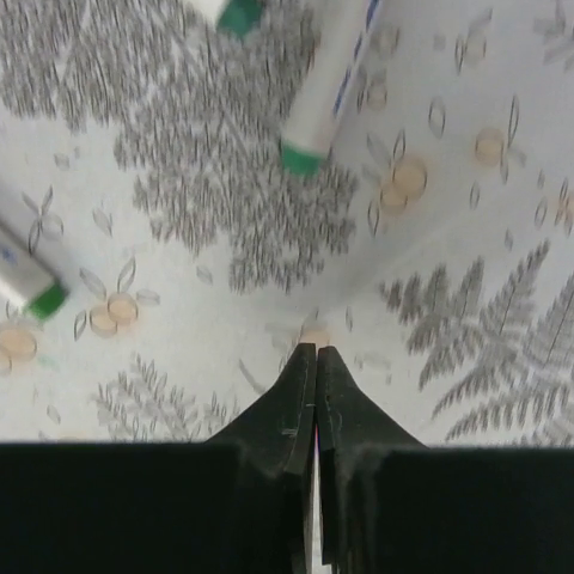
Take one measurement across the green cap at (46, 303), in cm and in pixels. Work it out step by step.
Physical size ≈ 1.1 cm
Endpoints: (35, 315), (62, 288)
Apparent size = √((62 - 35)² + (315 - 288)²) = 38 px
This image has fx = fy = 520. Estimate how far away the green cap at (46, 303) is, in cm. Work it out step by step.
Depth = focal length · physical size / apparent size = 520 · 1.1 / 38 = 15.1 cm
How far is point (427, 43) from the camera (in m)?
0.136
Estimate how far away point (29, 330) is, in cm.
16.1
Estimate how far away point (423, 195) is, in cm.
15.2
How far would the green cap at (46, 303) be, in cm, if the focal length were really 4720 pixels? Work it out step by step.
Depth = focal length · physical size / apparent size = 4720 · 1.1 / 38 = 136.6 cm
